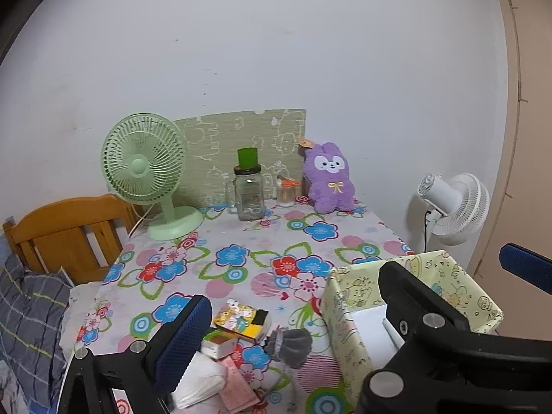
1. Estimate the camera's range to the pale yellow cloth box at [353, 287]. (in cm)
Roughly 31.0 cm from the viewpoint.
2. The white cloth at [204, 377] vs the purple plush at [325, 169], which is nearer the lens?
The white cloth is the nearer one.
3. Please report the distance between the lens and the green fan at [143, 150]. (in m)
It's roughly 0.378 m from the lens.
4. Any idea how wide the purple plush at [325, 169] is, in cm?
Something like 11.6 cm.
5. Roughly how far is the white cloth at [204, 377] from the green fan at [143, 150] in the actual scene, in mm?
approx 434 mm
